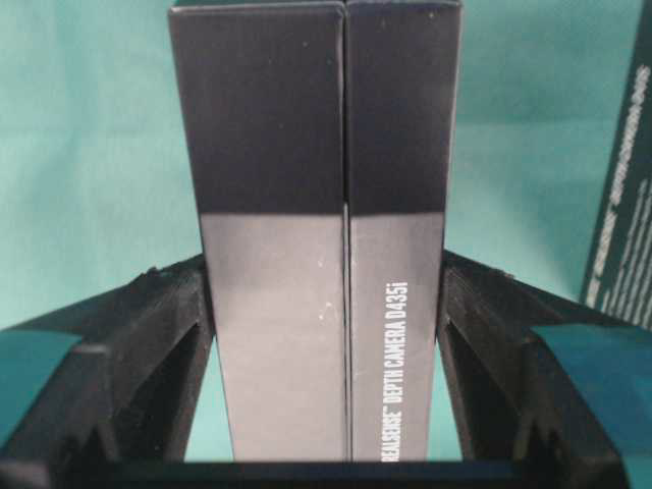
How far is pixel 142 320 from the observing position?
114 millimetres

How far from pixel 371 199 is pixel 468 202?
0.414ft

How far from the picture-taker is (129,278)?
0.858 ft

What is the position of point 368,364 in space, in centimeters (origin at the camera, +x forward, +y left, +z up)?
(15.3, -1.3, -2.9)

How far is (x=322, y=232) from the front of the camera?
13.8 cm

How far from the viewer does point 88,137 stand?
23.0 centimetres

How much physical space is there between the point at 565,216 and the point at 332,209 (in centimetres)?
15.5

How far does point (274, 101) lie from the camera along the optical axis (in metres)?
0.12

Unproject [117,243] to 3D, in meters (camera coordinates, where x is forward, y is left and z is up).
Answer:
(0.253, 0.077, -0.002)

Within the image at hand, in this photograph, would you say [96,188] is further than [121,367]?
Yes

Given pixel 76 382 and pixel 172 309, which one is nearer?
pixel 76 382

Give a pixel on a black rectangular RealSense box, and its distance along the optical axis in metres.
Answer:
[316, 224], 0.137 metres

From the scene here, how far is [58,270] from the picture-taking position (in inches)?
10.19

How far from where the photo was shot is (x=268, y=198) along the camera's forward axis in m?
0.13

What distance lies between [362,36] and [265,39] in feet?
0.06

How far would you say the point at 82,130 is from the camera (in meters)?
0.23

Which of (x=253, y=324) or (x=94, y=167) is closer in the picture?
(x=253, y=324)

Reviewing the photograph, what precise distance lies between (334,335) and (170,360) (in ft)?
0.12
